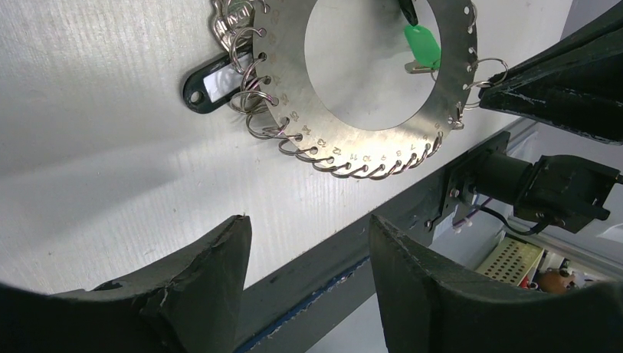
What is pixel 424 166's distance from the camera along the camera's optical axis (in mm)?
383

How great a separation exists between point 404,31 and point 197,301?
0.247 metres

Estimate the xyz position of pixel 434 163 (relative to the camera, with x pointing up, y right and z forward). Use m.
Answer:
(0.016, 0.146, 0.395)

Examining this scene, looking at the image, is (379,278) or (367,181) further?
(367,181)

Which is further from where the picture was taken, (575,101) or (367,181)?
(367,181)

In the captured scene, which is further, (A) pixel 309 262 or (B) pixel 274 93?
(A) pixel 309 262

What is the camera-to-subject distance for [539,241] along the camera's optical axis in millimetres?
730

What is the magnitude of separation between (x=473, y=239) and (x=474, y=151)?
0.249 meters

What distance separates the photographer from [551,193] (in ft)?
1.283

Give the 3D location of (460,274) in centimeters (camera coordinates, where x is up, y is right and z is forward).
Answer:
(-2.4, 3.7, 8.2)

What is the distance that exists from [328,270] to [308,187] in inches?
4.02

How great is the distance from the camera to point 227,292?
0.356 ft

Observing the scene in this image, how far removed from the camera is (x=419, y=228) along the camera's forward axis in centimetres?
42.8

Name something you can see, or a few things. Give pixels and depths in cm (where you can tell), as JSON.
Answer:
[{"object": "black tag", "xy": [208, 84], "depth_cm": 16.7}, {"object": "keyring", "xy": [285, 85]}, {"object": "green tag", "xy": [422, 45], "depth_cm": 24.6}]

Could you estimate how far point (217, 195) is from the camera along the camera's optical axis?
0.196 meters

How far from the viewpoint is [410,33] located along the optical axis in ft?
0.823

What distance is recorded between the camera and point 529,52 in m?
0.490

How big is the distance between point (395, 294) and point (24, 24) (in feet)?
0.511
